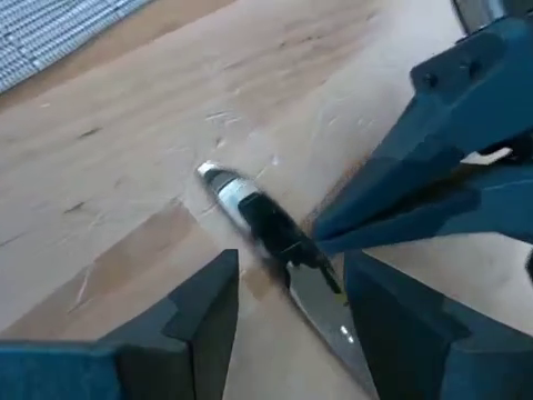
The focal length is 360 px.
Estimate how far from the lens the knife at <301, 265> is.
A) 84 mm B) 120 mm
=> B
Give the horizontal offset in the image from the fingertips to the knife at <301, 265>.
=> 4 mm to the right
